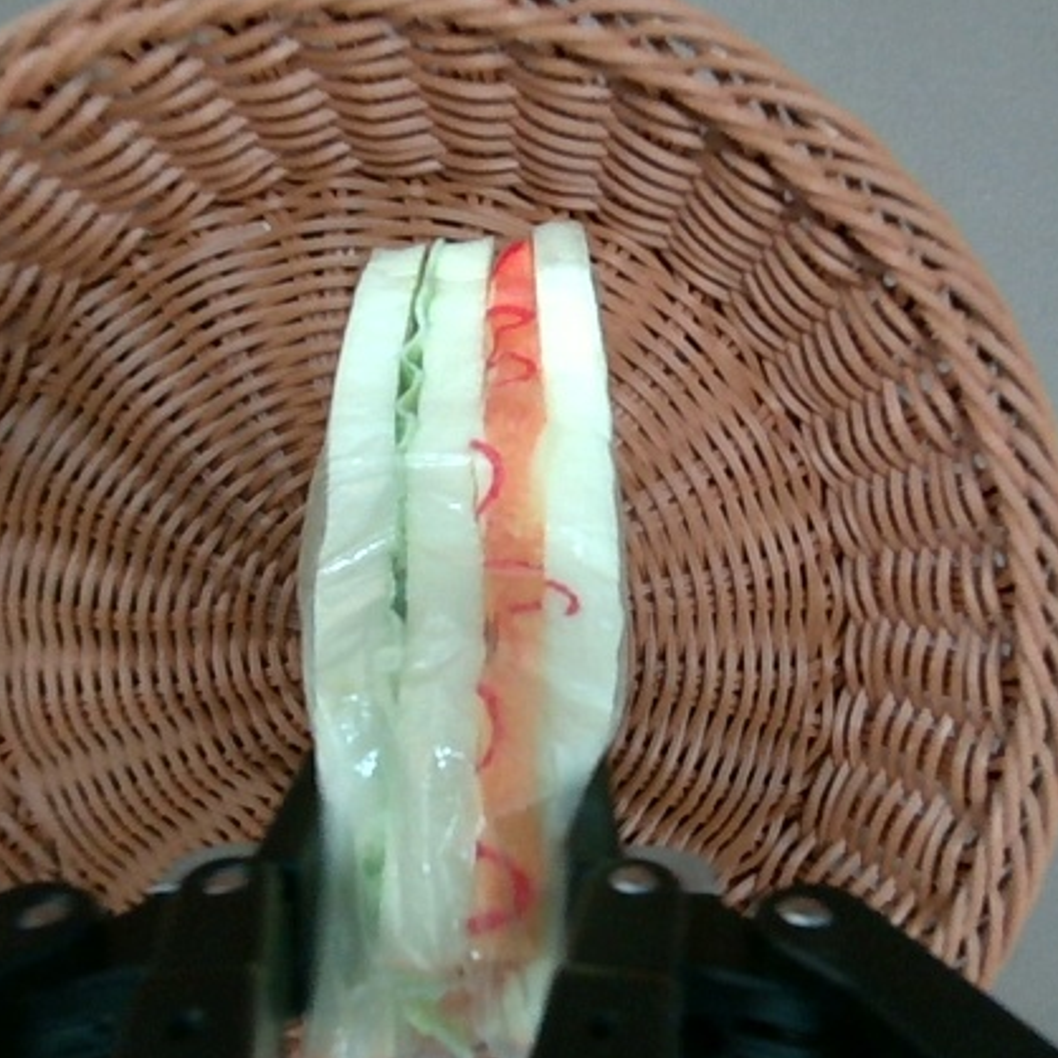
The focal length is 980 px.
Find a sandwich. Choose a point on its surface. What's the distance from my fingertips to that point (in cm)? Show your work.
Where the fingertips would meet: pixel (460, 801), depth ≈ 16.3 cm
Sandwich: pixel (469, 603), depth ≈ 14.4 cm
Ahead = object depth − fingertip depth = 14.4 − 16.3 = -1.9 cm
Right of the fingertips ≈ 0.3 cm
Down from the fingertips ≈ -3.5 cm
Total distance = √(ahead² + right² + down²) = √((-1.9)² + 0.3² + (-3.5)²) = 4.0 cm
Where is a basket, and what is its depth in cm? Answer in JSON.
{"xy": [18, 499], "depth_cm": 23.9}
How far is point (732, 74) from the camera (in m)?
0.186
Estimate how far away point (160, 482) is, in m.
0.238
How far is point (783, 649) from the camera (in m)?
0.243
